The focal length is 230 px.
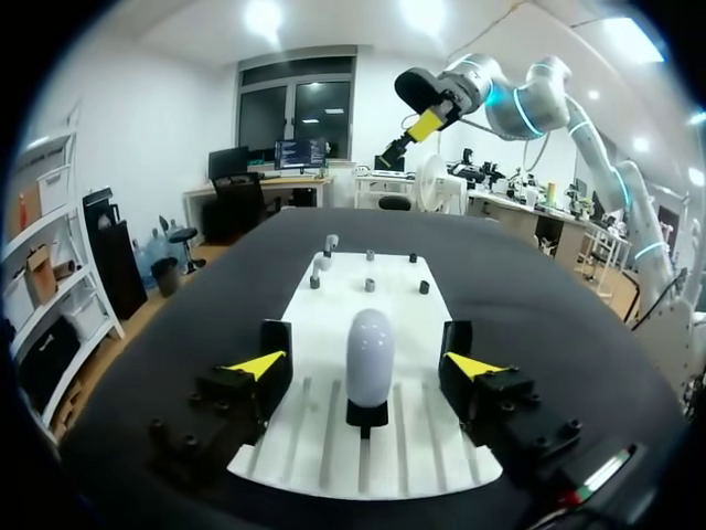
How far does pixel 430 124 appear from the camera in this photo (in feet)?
0.77

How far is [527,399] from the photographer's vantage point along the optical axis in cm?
5.1

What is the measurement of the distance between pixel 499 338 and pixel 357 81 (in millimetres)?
3039

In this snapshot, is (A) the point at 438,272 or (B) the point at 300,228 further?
(B) the point at 300,228

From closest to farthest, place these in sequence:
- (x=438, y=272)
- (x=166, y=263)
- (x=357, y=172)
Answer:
(x=438, y=272), (x=166, y=263), (x=357, y=172)

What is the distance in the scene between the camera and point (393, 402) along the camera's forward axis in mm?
127

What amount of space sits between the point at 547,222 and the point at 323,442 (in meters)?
2.11

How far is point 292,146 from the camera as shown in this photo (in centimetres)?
214.2

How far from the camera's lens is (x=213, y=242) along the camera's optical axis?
2537 millimetres

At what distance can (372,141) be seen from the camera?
8.059ft

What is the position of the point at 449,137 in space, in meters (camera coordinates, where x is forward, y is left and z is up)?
(2.300, -1.020, 1.575)

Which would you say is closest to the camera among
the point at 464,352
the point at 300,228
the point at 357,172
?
the point at 464,352

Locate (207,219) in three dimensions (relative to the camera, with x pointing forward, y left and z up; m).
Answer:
(2.521, 2.058, 0.674)

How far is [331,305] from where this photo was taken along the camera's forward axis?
222 millimetres

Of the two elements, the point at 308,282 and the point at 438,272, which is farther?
the point at 438,272

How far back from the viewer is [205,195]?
7.785ft

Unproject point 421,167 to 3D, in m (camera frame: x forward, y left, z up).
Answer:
(1.099, -0.303, 0.535)

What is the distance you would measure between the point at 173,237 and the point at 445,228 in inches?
88.85

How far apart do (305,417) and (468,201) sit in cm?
199.1

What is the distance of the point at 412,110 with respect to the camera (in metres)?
2.24

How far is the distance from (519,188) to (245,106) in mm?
3639

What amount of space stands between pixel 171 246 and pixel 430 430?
249.3 centimetres

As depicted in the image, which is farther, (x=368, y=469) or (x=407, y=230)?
(x=407, y=230)
